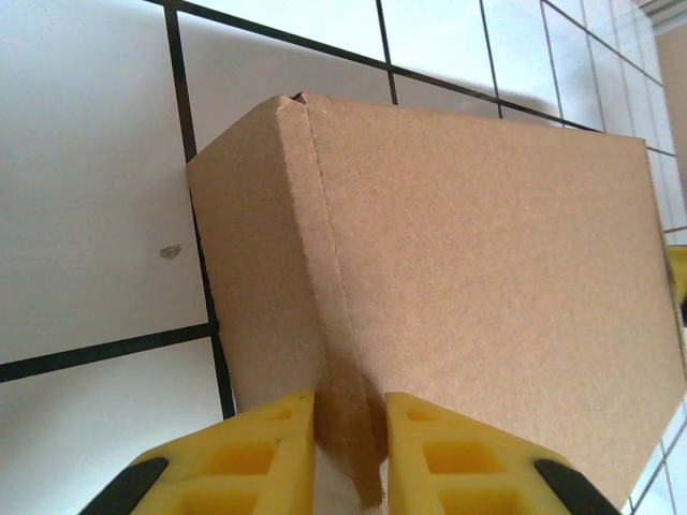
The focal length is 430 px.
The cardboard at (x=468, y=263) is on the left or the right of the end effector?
right
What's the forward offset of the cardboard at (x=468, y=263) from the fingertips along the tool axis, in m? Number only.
0.043
